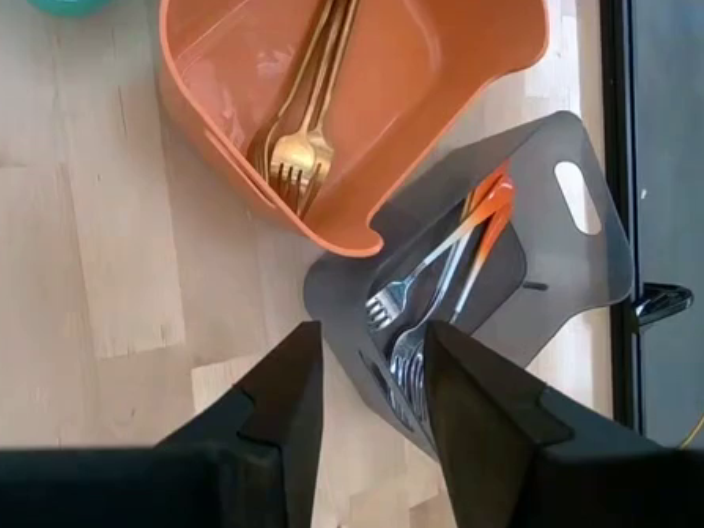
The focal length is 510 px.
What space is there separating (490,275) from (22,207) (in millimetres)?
304

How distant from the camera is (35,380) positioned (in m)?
0.239

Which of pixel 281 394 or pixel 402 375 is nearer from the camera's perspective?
pixel 281 394

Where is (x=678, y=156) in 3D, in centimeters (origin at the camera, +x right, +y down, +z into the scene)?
(132.2, -43.5, 212.2)

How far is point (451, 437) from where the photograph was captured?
92 millimetres

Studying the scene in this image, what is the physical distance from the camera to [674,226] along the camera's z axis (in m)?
2.121

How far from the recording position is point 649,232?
6.656 feet

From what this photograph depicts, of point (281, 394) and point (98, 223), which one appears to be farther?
point (98, 223)

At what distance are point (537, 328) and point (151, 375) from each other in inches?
10.05

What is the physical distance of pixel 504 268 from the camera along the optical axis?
39.7 cm

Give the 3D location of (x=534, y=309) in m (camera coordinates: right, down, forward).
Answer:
(0.134, 0.034, 0.381)

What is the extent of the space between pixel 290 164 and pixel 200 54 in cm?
7.5

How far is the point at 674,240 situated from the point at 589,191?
6.970 ft

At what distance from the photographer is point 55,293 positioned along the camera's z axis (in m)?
0.242

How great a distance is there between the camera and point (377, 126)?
1.085 feet

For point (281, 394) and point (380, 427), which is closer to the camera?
point (281, 394)

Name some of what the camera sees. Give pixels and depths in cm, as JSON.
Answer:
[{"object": "grey tray", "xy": [566, 238], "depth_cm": 37.3}]

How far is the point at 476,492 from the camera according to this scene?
0.270 feet
